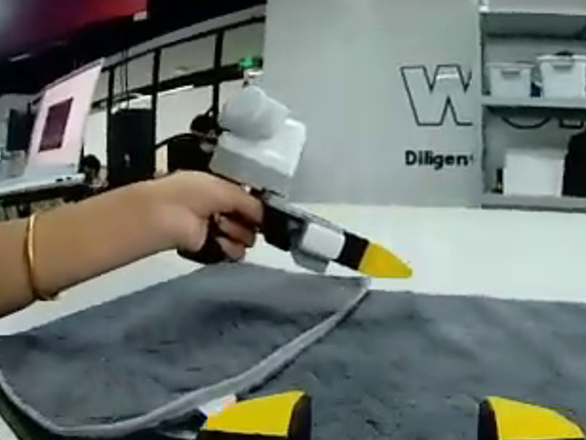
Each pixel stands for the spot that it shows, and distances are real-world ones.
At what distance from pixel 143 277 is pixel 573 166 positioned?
2441 mm

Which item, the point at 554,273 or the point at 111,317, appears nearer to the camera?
the point at 111,317

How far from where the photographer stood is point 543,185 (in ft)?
6.718

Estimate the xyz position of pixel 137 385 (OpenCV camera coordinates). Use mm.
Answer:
(-104, 103, 231)

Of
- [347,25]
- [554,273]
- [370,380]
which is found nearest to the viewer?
[370,380]

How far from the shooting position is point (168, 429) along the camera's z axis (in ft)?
0.607

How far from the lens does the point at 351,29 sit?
9.152 feet

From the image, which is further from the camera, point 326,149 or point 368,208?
point 326,149

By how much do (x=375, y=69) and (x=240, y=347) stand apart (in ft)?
9.532

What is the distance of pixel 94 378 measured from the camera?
0.236m

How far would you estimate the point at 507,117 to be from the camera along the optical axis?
2.438m

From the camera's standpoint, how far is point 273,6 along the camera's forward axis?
2993mm

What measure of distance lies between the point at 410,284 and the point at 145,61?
5.247m

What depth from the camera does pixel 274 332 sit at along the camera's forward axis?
310 millimetres

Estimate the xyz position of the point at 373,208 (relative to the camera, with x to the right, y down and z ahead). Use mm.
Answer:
(244, -34, 1202)

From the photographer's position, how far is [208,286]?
0.437 m

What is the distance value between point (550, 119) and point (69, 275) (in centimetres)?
286.7

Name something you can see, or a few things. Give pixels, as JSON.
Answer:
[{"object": "gold bangle", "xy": [31, 256]}]
